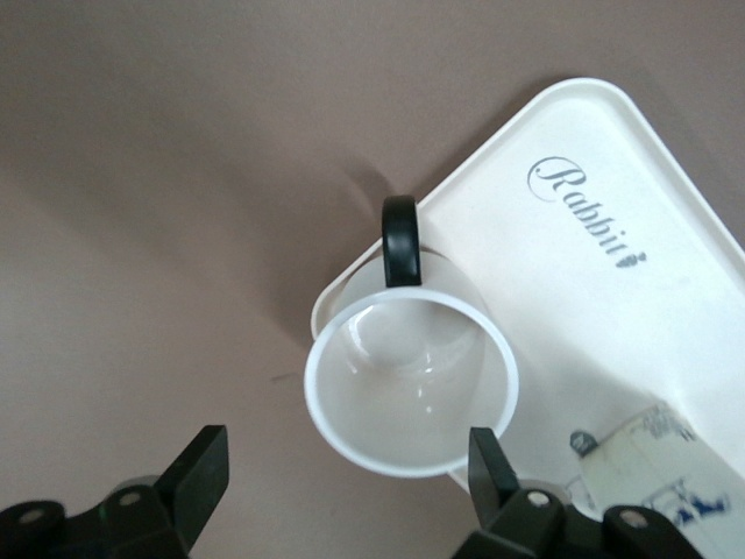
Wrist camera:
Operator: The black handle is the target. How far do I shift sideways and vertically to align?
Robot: 0.020 m to the right; 0.092 m up
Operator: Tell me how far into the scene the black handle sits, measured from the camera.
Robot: Approximately 0.195 m
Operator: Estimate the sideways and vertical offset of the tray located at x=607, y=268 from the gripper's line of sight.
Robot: 0.146 m to the right; 0.063 m up
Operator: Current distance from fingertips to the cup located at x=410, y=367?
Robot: Approximately 0.126 m
